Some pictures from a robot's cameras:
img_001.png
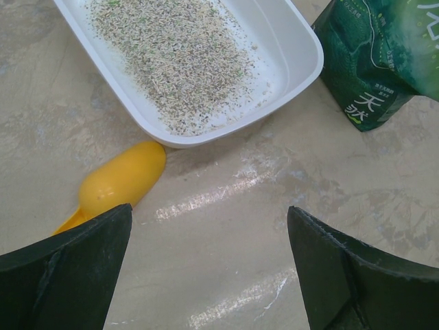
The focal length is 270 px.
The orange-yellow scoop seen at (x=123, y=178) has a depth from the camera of 28.9cm.
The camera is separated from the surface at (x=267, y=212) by 35.5cm.
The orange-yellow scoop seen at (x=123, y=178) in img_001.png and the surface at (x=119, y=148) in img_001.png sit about 6.1cm from each other.
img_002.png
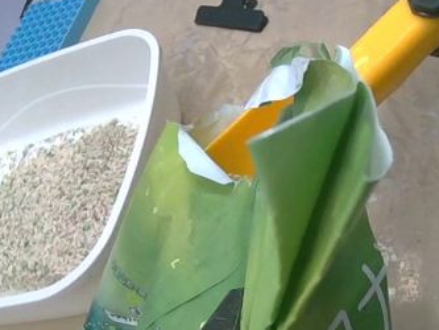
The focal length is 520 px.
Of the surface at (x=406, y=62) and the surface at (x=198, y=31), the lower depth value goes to the surface at (x=406, y=62).
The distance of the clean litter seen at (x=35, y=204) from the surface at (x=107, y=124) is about 11.2cm.
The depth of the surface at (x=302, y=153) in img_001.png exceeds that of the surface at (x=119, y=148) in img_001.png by 6.1cm.
